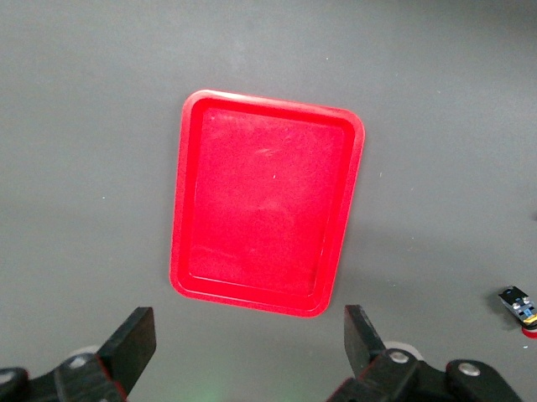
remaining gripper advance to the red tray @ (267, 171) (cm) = 35
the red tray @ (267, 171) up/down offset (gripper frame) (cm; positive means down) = -8
